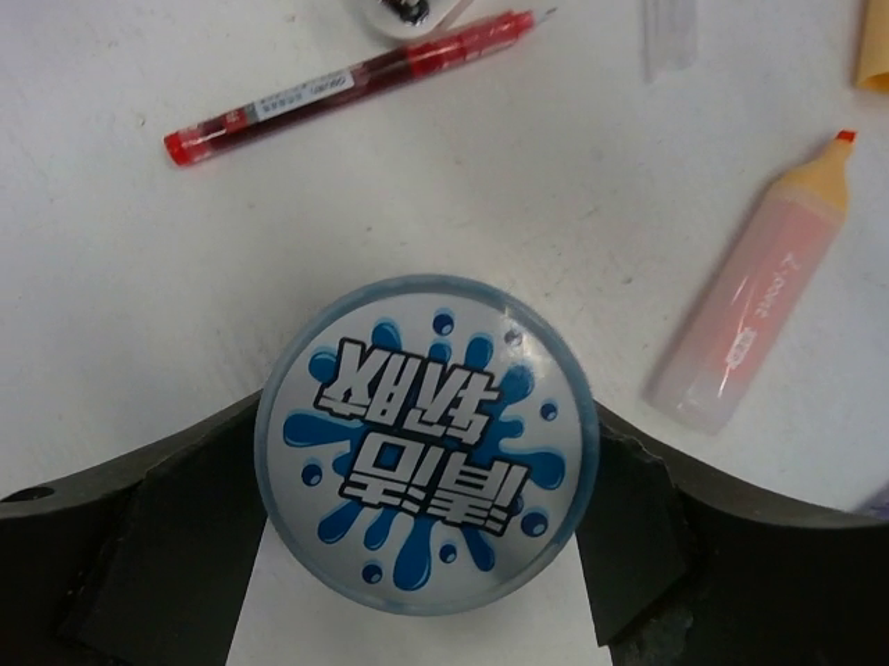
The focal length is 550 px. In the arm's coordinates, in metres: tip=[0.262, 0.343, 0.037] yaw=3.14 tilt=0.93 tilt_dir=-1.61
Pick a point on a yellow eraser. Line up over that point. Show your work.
Yellow eraser: at (868, 75)
Going straight down, the gripper lands at: (421, 401)
Offset right in the image ~ 0.137 m
Offset up in the image ~ 0.100 m
Image right, in the arm's axes = (cos(yaw), sin(yaw)) = (cos(3.14), sin(3.14)) = (-1.000, 0.002)
Image up, in the arm's axes = (-sin(yaw), cos(yaw)) = (-0.002, -1.000)
Move = offset right * image right + offset up * image up = 0.137 * (-1.000, 0.002) + 0.100 * (-0.002, -1.000) = (-0.137, -0.100) m
Goal = tip + move = (0.262, 0.343) + (-0.137, -0.100) = (0.125, 0.243) m
Distance to move = sqrt((-0.137)**2 + (-0.100)**2) = 0.170 m
Lined up before moving (within 0.02 m)? 0.170 >= 0.02, so no
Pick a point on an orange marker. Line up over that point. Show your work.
Orange marker: at (732, 332)
Going straight down, the gripper lands at: (421, 401)
Offset right in the image ~ 0.092 m
Offset up in the image ~ 0.020 m
Image right, in the arm's axes = (cos(yaw), sin(yaw)) = (cos(3.14), sin(3.14)) = (-1.000, 0.002)
Image up, in the arm's axes = (-sin(yaw), cos(yaw)) = (-0.002, -1.000)
Move = offset right * image right + offset up * image up = 0.092 * (-1.000, 0.002) + 0.020 * (-0.002, -1.000) = (-0.092, -0.020) m
Goal = tip + move = (0.262, 0.343) + (-0.092, -0.020) = (0.170, 0.323) m
Distance to move = sqrt((-0.092)**2 + (-0.020)**2) = 0.094 m
Lined up before moving (within 0.02 m)? 0.094 >= 0.02, so no
